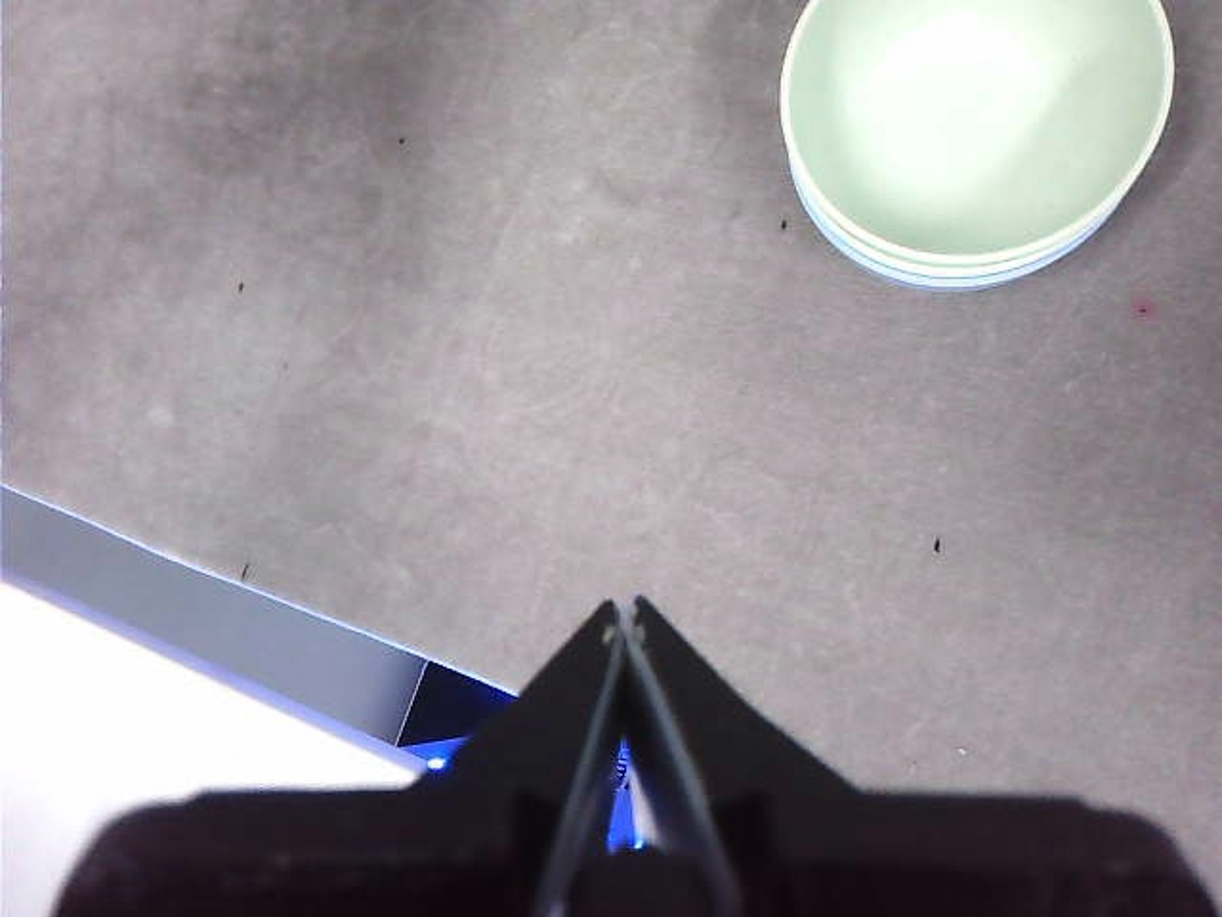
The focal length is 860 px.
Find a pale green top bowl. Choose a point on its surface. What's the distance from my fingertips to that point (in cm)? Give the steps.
Where the fingertips would meet: at (625, 621), depth ≈ 13.4 cm
Pale green top bowl: at (965, 132), depth ≈ 39.5 cm
Ahead = object depth − fingertip depth = 39.5 − 13.4 = 26.1 cm
Right of the fingertips ≈ 15.5 cm
Down from the fingertips ≈ -17.3 cm
Distance = √(ahead² + right² + down²) = √(26.1² + 15.5² + (-17.3)²) = 34.9 cm
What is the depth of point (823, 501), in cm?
38.9
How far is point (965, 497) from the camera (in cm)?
37.5
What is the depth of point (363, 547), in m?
0.439
